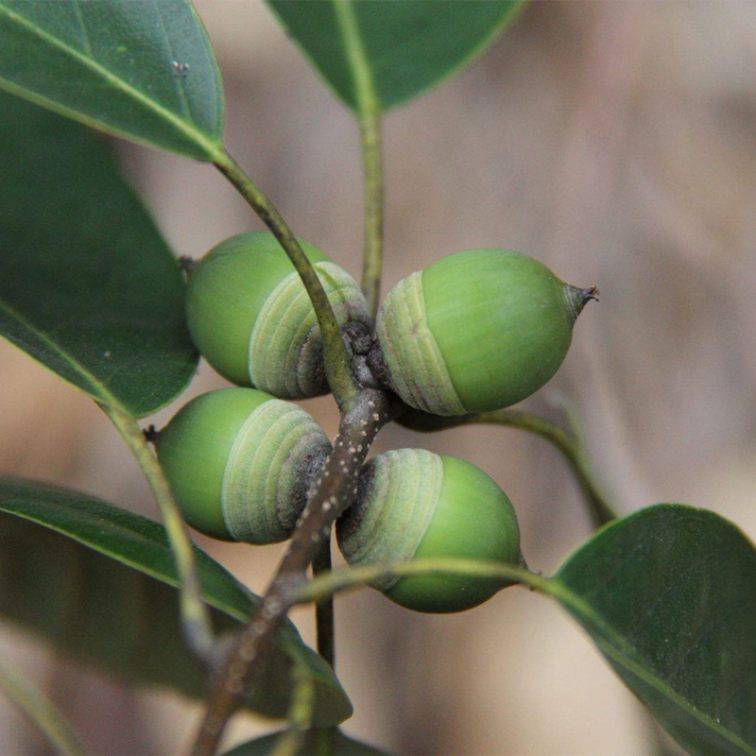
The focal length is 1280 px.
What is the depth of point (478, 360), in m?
0.125
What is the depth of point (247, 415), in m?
0.133
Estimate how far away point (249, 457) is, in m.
0.131
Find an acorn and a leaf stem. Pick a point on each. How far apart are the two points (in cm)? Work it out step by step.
Acorn: pixel (474, 331), depth ≈ 12.5 cm
Leaf stem: pixel (306, 274), depth ≈ 12.5 cm
Difference in the image plane ≈ 1.7 cm
Depth difference = 12.5 − 12.5 = 0.0 cm
Distance = √(difference in the image plane² + depth difference²) = √(1.7² + 0.0²) = 1.7 cm
